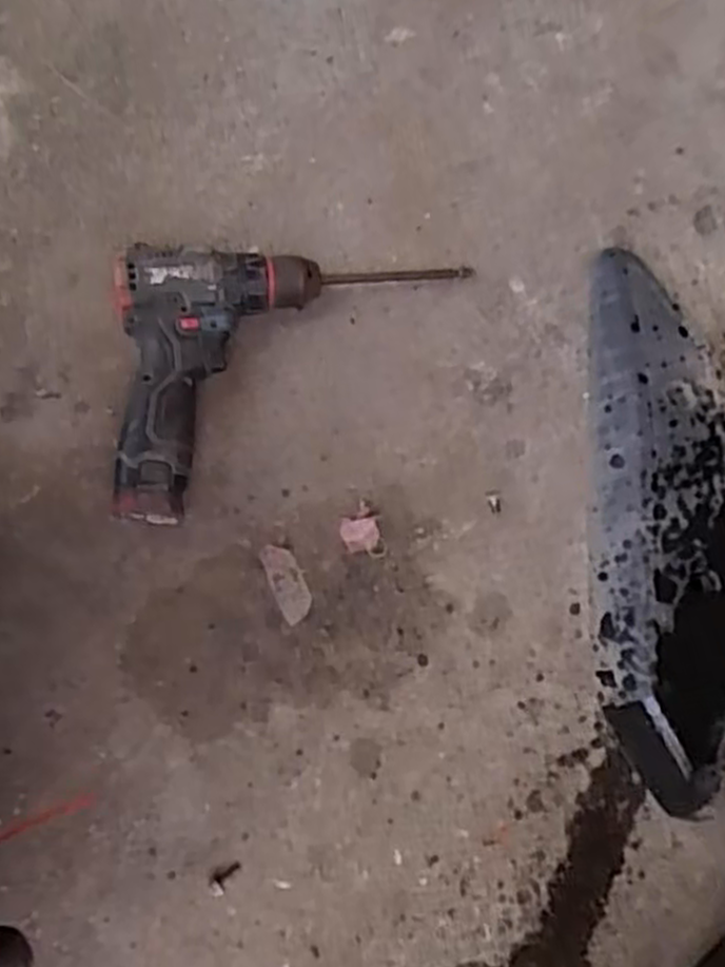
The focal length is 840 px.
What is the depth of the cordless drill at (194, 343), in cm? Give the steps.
Edges: (114, 272), (473, 272)
Real size ≈ 25.6 cm
Size in the image = 473 − 114 = 359 px
Distance = focal length × real size / size in the image = 840 × 25.6 / 359 = 59.9 cm
